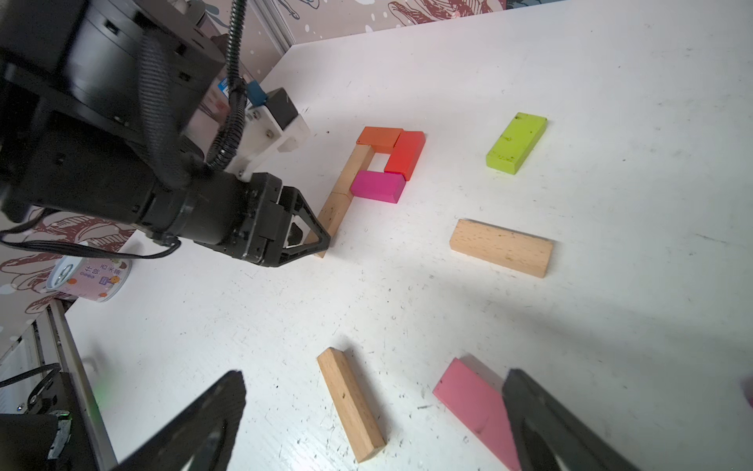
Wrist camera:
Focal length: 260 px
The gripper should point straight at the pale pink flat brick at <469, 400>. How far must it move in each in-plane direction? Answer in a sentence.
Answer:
Translate 6.2 centimeters to the right and 8.5 centimeters down.
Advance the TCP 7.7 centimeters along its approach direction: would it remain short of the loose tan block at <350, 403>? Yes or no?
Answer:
No.
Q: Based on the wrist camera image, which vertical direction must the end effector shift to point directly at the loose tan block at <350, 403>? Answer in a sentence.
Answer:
Move the hand down.
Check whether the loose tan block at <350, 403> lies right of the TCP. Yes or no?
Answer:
No.
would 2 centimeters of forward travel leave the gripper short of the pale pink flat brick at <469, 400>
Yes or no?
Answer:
Yes.
